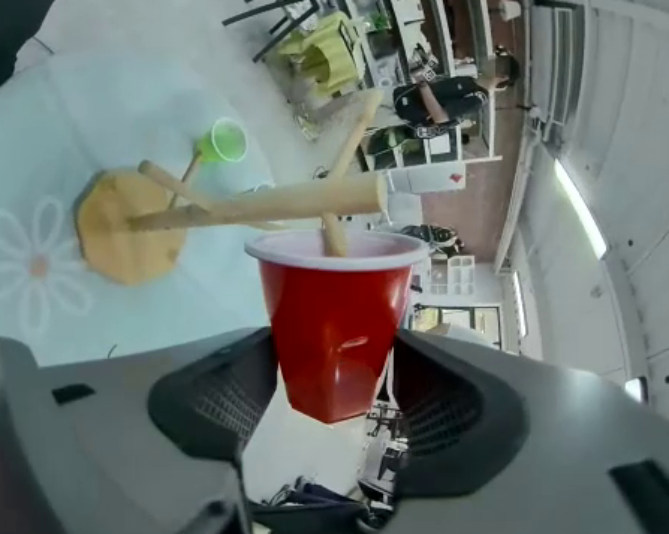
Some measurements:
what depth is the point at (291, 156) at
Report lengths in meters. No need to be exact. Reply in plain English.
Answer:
The point at (291, 156) lies at roughly 1.73 meters from the camera.
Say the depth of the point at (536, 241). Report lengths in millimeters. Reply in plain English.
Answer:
Seen from the camera, the point at (536, 241) lies at a depth of 3237 millimeters.
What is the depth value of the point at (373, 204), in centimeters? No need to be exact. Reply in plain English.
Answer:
The depth of the point at (373, 204) is 11 centimeters.
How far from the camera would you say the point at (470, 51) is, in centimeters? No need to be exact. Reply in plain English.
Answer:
Along the camera's viewing axis, the point at (470, 51) is 177 centimeters out.
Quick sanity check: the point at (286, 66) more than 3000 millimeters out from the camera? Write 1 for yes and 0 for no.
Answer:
0
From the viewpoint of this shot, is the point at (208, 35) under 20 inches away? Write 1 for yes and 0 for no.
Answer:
0
